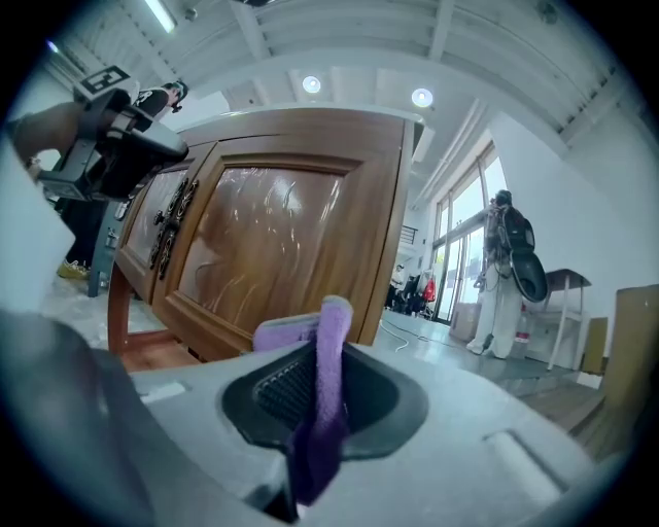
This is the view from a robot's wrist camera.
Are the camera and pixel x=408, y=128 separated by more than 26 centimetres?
no
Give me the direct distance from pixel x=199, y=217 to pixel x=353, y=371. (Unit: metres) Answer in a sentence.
Pixel x=199, y=217 and pixel x=353, y=371 sit about 0.234 metres from each other.
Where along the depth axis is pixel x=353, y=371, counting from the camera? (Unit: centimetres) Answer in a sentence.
Pixel x=353, y=371 appears at a camera distance of 8.0 centimetres.
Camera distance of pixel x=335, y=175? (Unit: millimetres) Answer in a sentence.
From the viewpoint of this photo, pixel x=335, y=175 is 145 millimetres away.
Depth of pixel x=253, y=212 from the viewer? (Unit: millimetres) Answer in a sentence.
The distance from the camera to pixel x=253, y=212 is 151 millimetres.
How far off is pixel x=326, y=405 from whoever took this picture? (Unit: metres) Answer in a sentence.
Pixel x=326, y=405 lies at roughly 0.078 metres from the camera.
